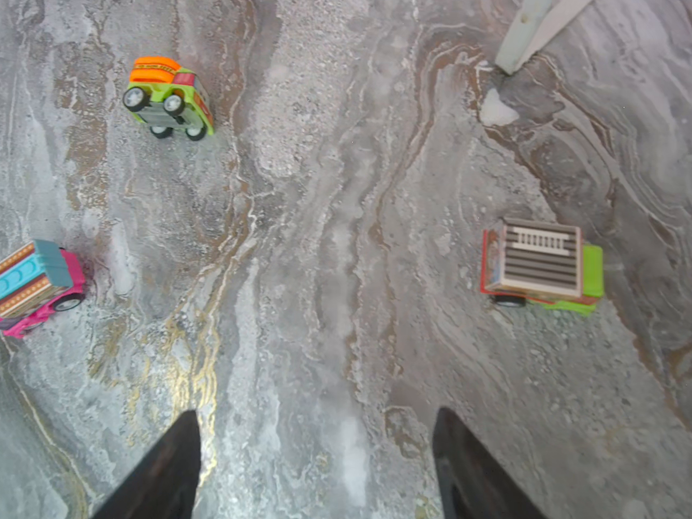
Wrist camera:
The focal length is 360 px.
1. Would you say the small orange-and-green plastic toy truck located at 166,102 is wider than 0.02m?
yes
